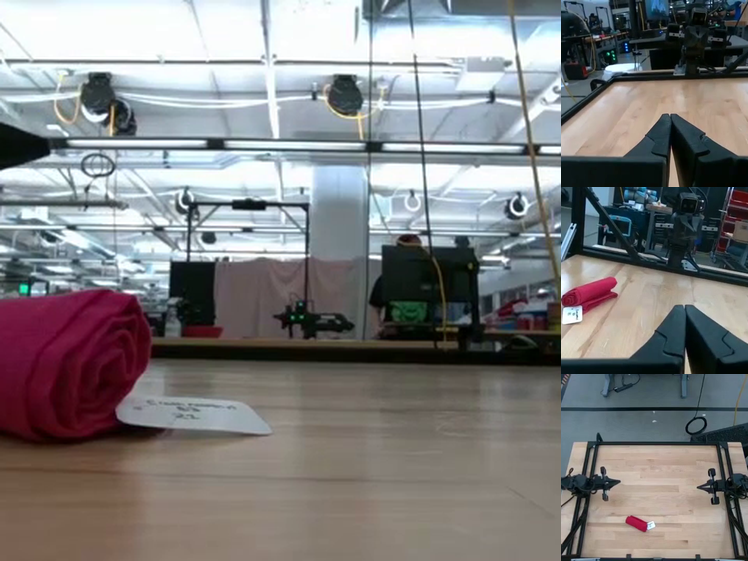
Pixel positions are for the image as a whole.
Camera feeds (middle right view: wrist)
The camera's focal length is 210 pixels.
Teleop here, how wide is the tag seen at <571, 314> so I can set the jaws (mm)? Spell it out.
thirty-four millimetres
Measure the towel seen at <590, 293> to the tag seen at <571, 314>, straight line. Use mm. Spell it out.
sixty-two millimetres
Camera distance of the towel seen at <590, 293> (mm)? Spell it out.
four hundred twenty-four millimetres
